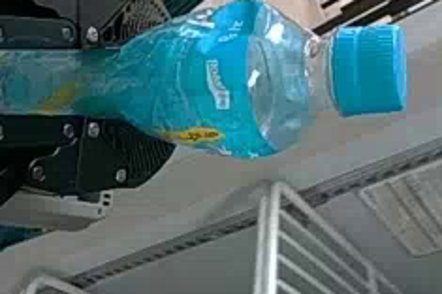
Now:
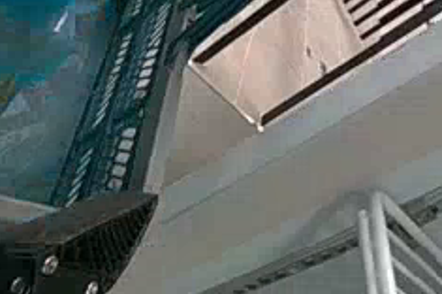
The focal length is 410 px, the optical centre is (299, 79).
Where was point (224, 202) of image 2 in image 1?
[157, 182]
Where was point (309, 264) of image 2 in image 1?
[227, 232]
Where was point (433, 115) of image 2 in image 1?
[322, 128]
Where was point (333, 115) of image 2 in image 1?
hidden
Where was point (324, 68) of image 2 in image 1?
hidden
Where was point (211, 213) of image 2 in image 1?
[146, 191]
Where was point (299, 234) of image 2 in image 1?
[219, 209]
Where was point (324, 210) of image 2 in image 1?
[238, 192]
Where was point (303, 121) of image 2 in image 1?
hidden
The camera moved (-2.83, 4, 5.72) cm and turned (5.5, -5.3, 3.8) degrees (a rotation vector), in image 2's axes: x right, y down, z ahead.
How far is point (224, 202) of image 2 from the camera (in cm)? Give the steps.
In image 1: (157, 182)
Lens distortion: small
With the camera's turn undone = (157, 182) rotated by (-5.5, 5.3, -3.8) degrees = (203, 230)
Parallax in y = 230 - 202 = 28 px
Pixels from centre = 230 - 79 = 151 px
Depth = (focal length × move down - pixels from centre × move ahead) / parallax = (410 × 4 - 151 × 5.72) / 28 = (1640 - 863.72) / 28 = 776.28 / 28 = 27.7 cm
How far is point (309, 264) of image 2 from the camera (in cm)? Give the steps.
In image 1: (227, 232)
Lens distortion: small
With the camera's turn undone = (227, 232) rotated by (-5.5, 5.3, -3.8) degrees = (275, 280)
Parallax in x = 275 - 309 = -34 px
Pixels from centre = 275 - 299 = -24 px
Depth = (focal length × move right - pixels from centre × move ahead) / parallax = (410 × (-2.83) - (-24) × 5.72) / (-34) = (-1160.3 - (-137.28)) / (-34) = -1023.02 / (-34) = 30.1 cm
